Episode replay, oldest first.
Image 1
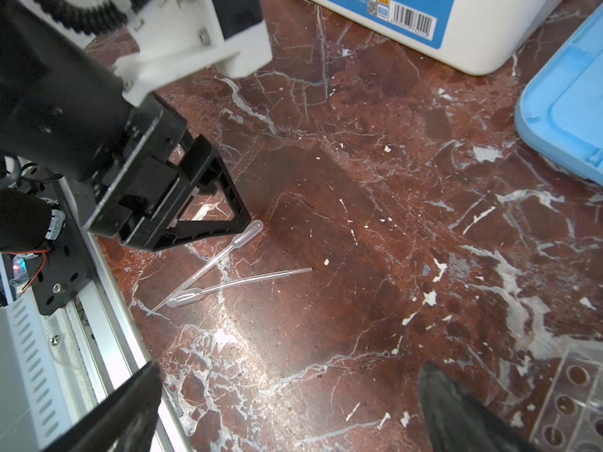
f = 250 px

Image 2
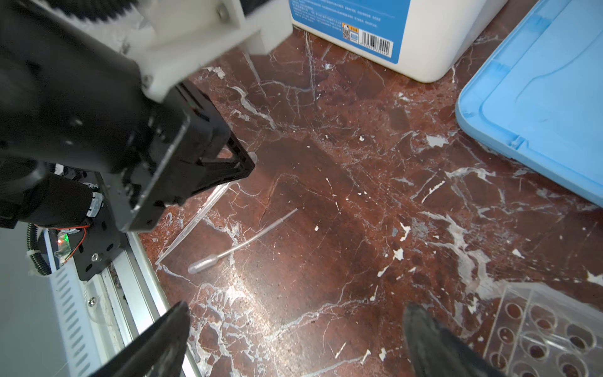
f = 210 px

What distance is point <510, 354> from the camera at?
It's about 164 mm away.
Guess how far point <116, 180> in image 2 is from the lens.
Looks like 113 mm.
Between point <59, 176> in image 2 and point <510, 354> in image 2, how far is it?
Roughly 503 mm.
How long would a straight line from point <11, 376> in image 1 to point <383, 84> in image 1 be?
roughly 488 mm
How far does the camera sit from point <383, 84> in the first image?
Roughly 265 mm from the viewpoint.
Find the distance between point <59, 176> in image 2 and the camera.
Maybe 274 mm.
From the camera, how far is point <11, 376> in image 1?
Looks like 253 mm.
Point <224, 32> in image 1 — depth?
132 mm from the camera.
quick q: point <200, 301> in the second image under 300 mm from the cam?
Yep
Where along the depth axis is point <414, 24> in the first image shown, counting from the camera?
That's 242 mm.
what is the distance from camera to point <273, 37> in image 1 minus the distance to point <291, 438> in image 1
Point <273, 37> in image 1 is farther by 124 mm.
